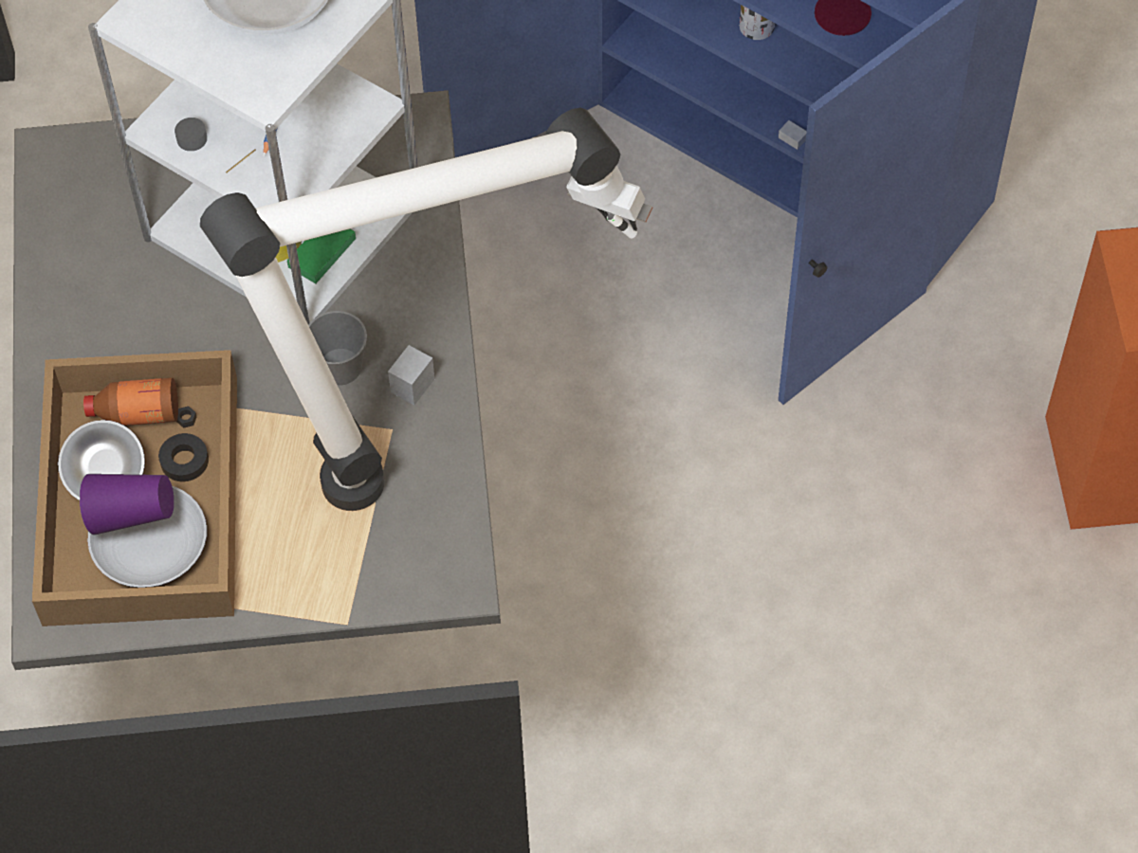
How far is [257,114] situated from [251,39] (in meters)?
0.123

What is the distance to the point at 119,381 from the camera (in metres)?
3.779

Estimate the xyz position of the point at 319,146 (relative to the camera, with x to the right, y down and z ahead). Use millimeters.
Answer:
(-347, -389, 3703)

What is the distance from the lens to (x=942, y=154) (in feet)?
14.829

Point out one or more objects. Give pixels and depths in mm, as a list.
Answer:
- bottle (135, 402): 3708 mm

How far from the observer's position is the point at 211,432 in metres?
3.761

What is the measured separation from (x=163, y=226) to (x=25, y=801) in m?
1.002

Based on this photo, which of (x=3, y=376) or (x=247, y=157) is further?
(x=3, y=376)

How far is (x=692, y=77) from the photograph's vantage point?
16.239 ft

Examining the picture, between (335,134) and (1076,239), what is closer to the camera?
(335,134)

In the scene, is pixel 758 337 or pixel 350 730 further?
pixel 758 337

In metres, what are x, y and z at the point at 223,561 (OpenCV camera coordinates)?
(-0.463, 0.181, 3.576)

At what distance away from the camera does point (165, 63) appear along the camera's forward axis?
347.9 cm

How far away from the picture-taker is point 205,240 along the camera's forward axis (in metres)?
3.914

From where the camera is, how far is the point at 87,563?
12.002ft

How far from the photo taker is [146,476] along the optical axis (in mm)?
3581

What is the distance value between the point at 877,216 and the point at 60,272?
1.408m

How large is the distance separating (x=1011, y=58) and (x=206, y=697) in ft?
5.760
